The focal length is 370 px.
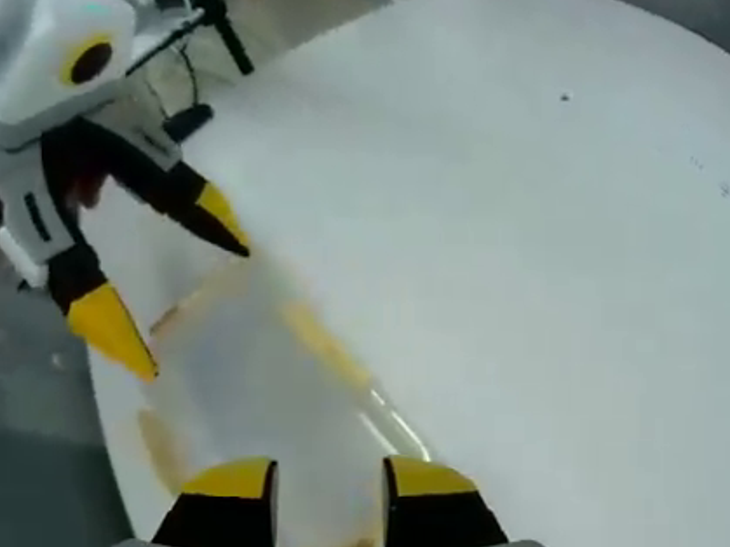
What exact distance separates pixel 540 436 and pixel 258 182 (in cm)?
35.5

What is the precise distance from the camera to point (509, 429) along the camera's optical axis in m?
0.195

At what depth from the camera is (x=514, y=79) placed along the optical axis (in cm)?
38.9

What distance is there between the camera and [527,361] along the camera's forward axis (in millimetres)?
215

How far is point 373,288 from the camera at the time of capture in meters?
0.273

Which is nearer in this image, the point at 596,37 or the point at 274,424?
the point at 274,424

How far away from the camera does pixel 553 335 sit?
22.0 centimetres

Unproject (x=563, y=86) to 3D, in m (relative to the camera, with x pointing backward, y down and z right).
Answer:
(-0.365, -0.229, 0.249)

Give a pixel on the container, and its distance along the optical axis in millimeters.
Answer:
(260, 396), 245 millimeters

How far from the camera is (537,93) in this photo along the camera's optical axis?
0.365m

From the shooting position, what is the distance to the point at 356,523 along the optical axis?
7.21 inches

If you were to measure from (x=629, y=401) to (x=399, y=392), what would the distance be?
6.09 inches

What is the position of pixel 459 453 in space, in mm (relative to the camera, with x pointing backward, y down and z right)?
(-195, 105, 58)

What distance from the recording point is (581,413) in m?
0.187

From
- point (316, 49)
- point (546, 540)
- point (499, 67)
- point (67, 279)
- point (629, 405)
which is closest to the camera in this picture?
point (67, 279)

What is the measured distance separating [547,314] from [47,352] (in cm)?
47.8

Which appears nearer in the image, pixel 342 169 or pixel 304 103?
pixel 342 169

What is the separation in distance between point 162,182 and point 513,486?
0.269 metres
